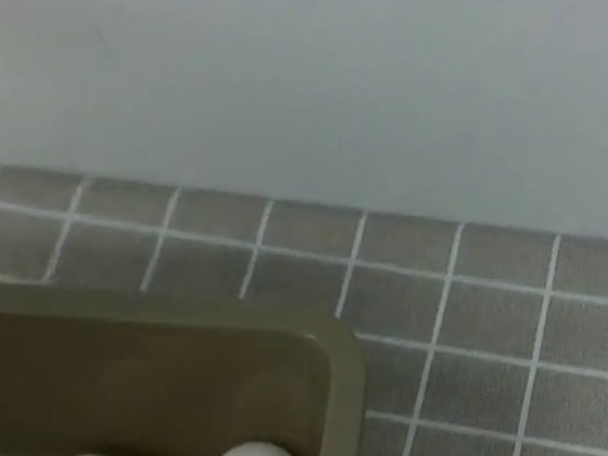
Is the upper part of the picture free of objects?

Yes, the upper part is just a plain pale surface.

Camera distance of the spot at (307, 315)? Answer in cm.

50.7

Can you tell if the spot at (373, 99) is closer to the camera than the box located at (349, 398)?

no

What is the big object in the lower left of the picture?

A brown tray or shallow bin

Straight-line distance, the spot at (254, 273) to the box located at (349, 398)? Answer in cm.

18.7

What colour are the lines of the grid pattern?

White or pale grey

